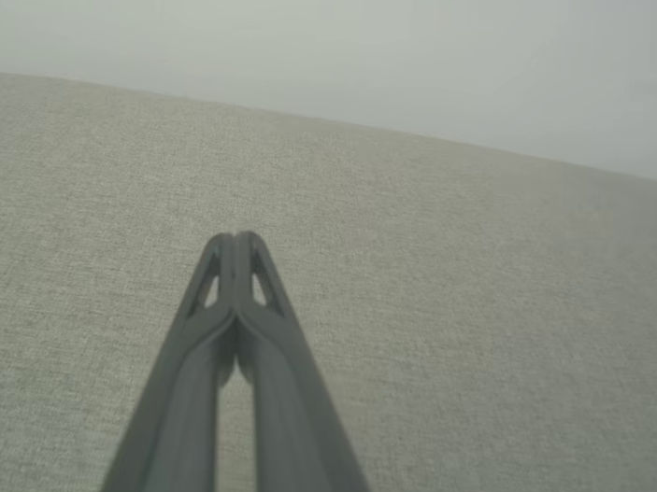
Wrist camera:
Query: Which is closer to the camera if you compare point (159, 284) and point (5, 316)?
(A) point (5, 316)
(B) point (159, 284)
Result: A
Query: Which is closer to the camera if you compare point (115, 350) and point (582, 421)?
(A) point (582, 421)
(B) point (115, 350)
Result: B
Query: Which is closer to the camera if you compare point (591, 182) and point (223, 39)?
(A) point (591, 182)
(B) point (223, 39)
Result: A
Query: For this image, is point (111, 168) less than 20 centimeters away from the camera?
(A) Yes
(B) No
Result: B
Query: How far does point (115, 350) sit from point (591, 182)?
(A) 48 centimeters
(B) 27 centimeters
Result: A
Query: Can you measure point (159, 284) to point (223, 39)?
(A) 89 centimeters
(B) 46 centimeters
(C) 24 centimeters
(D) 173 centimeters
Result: B
